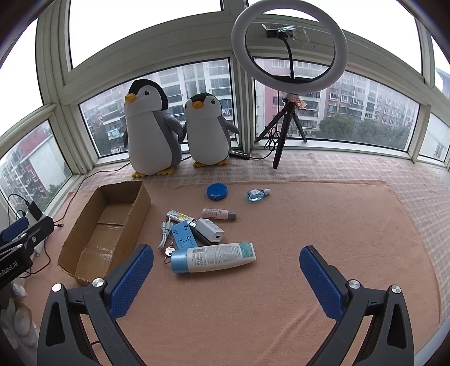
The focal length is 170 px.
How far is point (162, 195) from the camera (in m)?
0.438
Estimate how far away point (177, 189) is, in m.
0.449
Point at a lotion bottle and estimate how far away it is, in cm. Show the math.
Pixel: (213, 256)
Opposite edges: (211, 245), (214, 270)
Span in the image = √((214 − 211)² + (270 − 245)²) = 25 px
Actual span ≈ 4.2 cm
Depth = focal length × actual span / span in the image = 170 × 4.2 / 25 = 28.6 cm
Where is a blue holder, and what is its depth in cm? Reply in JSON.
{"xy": [182, 235], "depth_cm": 32.6}
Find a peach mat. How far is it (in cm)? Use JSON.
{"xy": [309, 219], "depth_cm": 33.8}
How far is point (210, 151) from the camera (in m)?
0.480
